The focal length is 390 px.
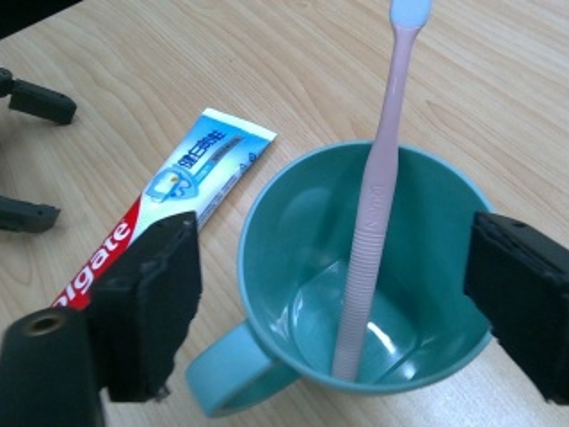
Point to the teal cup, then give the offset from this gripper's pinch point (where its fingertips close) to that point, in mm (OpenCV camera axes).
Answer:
(447, 191), offset (47, -15, 29)

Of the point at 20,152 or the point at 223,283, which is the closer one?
the point at 223,283

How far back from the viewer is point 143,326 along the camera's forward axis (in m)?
0.07

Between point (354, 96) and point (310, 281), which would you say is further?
point (354, 96)

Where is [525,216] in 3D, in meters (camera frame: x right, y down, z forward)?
(0.147, 0.002, 0.228)

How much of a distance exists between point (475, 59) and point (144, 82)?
0.871ft

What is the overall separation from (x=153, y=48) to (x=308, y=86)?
0.480 feet

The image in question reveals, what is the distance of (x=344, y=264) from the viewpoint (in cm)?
20.9

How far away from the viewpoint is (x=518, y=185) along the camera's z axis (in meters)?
0.24

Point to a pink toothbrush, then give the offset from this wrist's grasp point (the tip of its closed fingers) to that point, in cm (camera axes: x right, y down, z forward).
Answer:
(374,214), offset (2.1, -0.6, 3.4)

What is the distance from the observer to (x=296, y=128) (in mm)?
280

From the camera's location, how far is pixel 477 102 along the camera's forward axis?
27.4 cm

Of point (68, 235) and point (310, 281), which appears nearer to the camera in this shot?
point (310, 281)

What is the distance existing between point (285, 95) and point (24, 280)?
0.711ft

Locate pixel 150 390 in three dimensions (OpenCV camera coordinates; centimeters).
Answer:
(-2.4, 3.2, 7.0)

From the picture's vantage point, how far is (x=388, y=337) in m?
0.20

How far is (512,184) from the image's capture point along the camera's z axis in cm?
24.0

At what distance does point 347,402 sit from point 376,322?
42 millimetres

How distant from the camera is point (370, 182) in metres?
0.14
